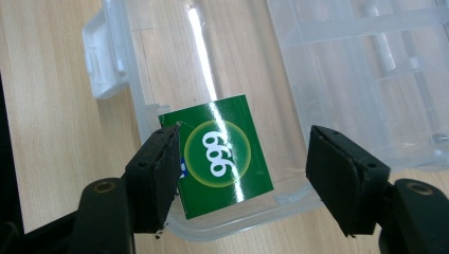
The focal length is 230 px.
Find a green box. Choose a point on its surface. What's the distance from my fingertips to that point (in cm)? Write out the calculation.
Where the fingertips would meet: pixel (242, 140), depth ~ 11.2 cm
Green box: pixel (225, 177), depth ~ 18.4 cm
Ahead = object depth - fingertip depth = 18.4 - 11.2 = 7.2 cm
Right of the fingertips ~ -0.8 cm
Down from the fingertips ~ 3.4 cm
Total distance = sqrt(ahead**2 + right**2 + down**2) = sqrt(7.2**2 + (-0.8)**2 + 3.4**2) = 8.0 cm
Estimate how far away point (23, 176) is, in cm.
22.8
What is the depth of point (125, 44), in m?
0.168
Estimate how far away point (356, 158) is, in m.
0.072
